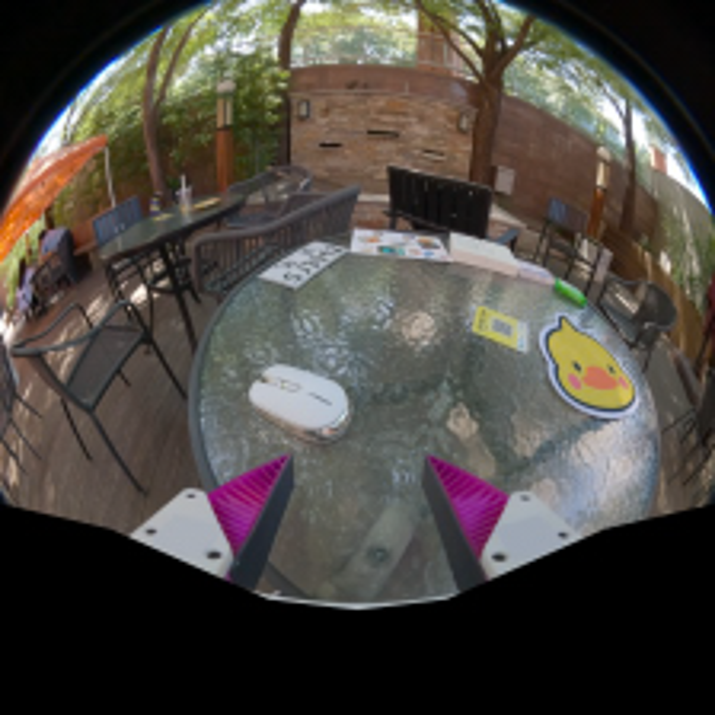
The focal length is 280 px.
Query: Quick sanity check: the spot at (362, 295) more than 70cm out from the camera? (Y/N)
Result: N
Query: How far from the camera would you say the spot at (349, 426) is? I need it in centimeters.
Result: 25cm
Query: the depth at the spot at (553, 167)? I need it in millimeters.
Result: 2932mm
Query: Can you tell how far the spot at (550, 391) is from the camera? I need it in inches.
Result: 11in
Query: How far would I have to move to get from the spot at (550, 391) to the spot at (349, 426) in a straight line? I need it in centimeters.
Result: 25cm
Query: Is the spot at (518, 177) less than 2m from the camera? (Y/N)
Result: N
